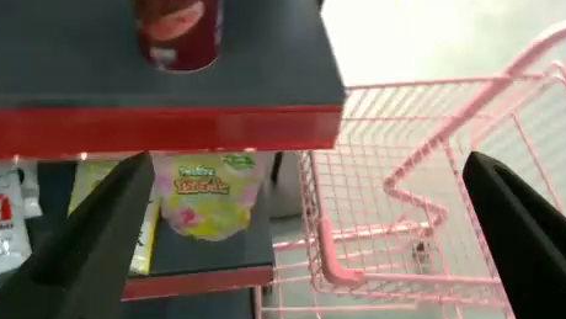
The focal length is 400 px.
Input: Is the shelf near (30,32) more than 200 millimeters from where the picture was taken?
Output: yes
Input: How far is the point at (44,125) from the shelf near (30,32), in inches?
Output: 3.4 inches
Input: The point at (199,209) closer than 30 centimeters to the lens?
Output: no
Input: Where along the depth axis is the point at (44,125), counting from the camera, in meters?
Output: 0.281 meters
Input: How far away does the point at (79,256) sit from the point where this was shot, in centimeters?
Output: 8.0 centimeters
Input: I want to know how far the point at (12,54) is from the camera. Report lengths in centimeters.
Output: 29.7 centimeters
